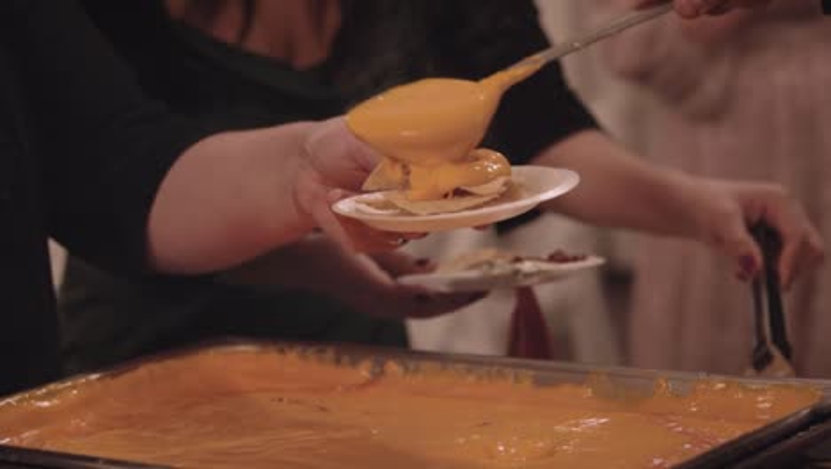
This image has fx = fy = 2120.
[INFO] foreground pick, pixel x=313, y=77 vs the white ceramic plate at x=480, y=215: the white ceramic plate at x=480, y=215
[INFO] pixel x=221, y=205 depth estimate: 1.71 m
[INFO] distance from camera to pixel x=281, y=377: 1.68 m
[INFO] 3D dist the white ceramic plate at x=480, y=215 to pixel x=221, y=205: 0.37 m
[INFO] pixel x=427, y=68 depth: 2.05 m
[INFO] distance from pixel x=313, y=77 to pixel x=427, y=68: 0.12 m
